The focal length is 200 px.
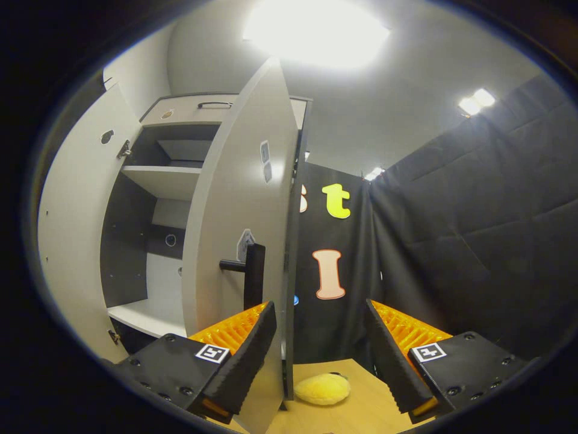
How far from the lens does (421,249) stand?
76.0cm

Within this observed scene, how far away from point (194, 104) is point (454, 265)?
118.1 centimetres

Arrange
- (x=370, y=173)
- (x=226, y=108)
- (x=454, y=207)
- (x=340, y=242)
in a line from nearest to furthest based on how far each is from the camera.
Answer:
(x=226, y=108) → (x=454, y=207) → (x=340, y=242) → (x=370, y=173)

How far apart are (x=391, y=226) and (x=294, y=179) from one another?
2.842 ft

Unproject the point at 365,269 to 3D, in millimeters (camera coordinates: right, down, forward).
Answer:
(442, 352, 1021)

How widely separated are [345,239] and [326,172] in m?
0.543

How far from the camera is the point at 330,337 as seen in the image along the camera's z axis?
84.6 centimetres

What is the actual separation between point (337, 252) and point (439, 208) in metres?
0.603

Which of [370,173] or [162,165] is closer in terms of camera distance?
[162,165]

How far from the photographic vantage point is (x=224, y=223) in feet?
0.555

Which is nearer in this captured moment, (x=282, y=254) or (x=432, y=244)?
(x=282, y=254)

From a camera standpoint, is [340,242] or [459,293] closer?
[459,293]

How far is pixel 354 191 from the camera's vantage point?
127.8 cm

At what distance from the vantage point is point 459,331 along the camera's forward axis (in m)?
0.421

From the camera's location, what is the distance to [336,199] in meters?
1.186

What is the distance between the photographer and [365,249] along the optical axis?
1.074m

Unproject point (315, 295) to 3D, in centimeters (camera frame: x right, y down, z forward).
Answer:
(12.2, 45.3, 89.6)

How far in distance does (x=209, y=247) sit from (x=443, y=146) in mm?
1061

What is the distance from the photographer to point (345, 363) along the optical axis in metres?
0.756

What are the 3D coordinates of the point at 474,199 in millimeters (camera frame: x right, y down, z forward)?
(722, -89, 493)

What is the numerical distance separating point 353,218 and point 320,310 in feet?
2.188

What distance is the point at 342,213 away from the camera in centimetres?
114.7

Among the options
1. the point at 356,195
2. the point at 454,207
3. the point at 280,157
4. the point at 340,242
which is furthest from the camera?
the point at 356,195
